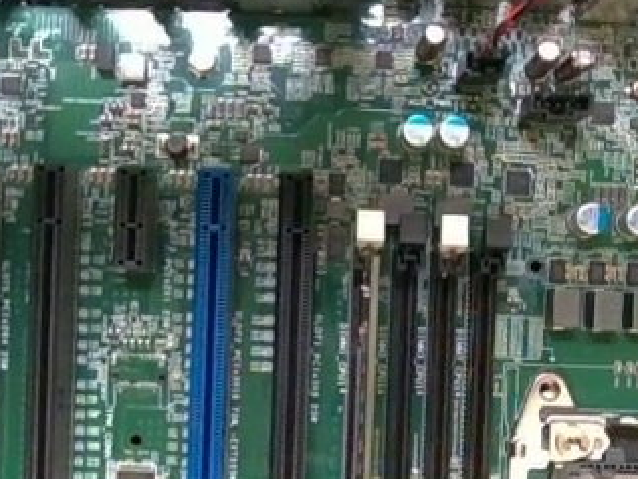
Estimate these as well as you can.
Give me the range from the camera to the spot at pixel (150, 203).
Its depth is about 204mm.
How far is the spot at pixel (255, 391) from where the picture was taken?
It's roughly 206mm from the lens.
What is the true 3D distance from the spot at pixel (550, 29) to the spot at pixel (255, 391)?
They're about 123mm apart.
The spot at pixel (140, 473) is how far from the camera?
It's 203mm away.
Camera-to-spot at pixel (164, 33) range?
Approximately 213mm.
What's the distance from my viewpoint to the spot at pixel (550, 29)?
It's roughly 213mm from the lens.
